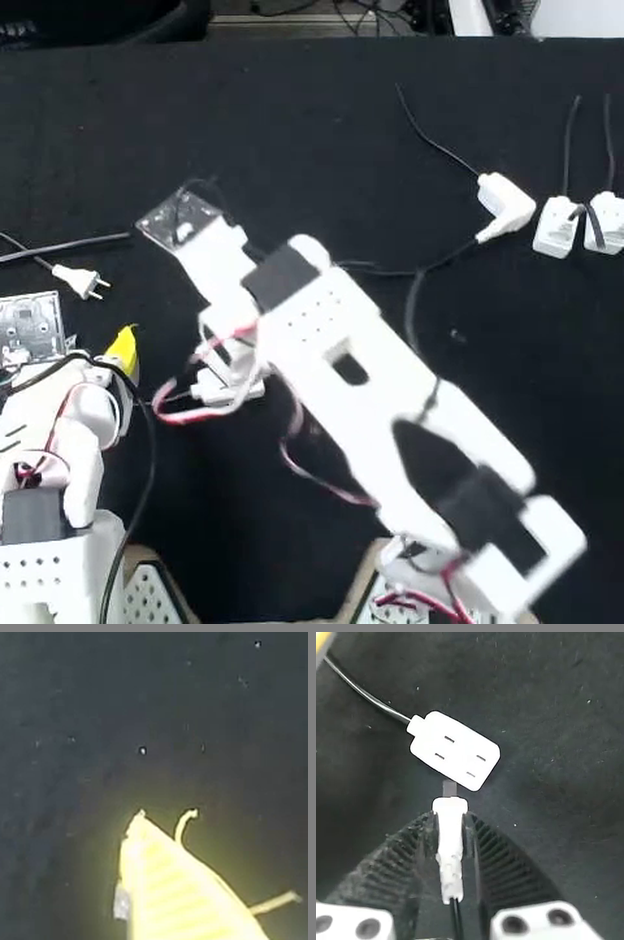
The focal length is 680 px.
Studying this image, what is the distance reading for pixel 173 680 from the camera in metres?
0.240

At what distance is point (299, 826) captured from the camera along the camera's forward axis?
22.7 cm

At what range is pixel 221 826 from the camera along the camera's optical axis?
22.0 cm

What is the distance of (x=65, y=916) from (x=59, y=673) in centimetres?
8.3

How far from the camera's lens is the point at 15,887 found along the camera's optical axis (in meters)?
0.197

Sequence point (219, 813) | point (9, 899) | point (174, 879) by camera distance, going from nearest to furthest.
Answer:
point (174, 879) → point (9, 899) → point (219, 813)

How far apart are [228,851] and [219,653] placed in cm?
7.3

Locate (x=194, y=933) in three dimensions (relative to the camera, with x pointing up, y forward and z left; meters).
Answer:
(-0.021, 0.103, -0.005)

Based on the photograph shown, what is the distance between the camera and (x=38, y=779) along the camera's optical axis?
0.213 meters

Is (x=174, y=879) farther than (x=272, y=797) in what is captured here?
No

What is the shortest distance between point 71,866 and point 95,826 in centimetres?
1.5

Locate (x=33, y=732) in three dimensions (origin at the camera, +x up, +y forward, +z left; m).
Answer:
(0.017, 0.219, 0.038)

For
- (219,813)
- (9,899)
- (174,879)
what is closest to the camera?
(174,879)

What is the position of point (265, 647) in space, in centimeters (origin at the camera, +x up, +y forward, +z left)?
(4.9, 25.5, -3.9)

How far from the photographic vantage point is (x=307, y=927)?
0.698 feet

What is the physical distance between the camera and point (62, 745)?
8.64 inches

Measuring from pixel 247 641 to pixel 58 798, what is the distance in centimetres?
9.3

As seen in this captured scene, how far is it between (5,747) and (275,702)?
3.68 inches

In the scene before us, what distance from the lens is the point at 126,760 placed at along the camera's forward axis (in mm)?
222

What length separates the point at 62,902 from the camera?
19.8 centimetres

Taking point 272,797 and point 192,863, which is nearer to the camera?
point 192,863

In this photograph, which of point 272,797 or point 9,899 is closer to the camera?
point 9,899
